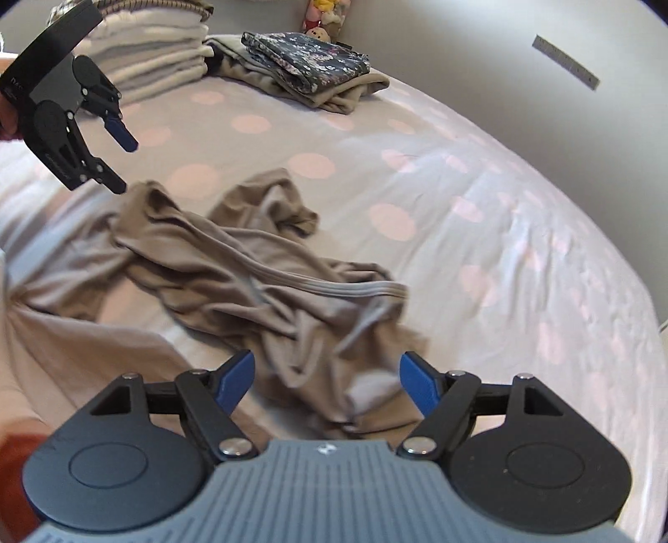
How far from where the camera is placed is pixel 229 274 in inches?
9.60

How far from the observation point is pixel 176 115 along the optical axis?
1.494 feet

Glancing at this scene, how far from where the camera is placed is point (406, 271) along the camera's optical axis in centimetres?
37.1

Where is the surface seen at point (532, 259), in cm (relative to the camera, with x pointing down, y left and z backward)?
(-4.2, -37.9, -49.1)

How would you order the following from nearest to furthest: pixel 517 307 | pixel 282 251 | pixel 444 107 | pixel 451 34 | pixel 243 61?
pixel 282 251 < pixel 517 307 < pixel 243 61 < pixel 444 107 < pixel 451 34

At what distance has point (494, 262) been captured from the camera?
0.443 metres

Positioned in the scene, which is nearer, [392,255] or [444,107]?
[392,255]

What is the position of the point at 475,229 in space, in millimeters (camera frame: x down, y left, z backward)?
(-89, -248, -483)

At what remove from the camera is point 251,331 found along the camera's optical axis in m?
0.233

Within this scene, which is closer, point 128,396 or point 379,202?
point 128,396

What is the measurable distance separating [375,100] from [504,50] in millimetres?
1307

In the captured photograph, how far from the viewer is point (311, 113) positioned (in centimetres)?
56.5

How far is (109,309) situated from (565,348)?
59.5 centimetres

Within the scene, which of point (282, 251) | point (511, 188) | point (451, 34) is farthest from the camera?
point (451, 34)

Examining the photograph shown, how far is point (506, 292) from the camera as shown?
0.408 meters

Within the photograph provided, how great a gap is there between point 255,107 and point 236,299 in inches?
18.15

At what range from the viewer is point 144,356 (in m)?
0.219

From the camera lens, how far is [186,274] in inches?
10.39

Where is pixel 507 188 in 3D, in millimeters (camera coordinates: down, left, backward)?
(-233, -446, -663)

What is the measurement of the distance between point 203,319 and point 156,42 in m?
0.575

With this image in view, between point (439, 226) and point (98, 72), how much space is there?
1.627ft

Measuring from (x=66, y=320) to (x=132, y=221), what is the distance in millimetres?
133

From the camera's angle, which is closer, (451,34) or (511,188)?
(511,188)
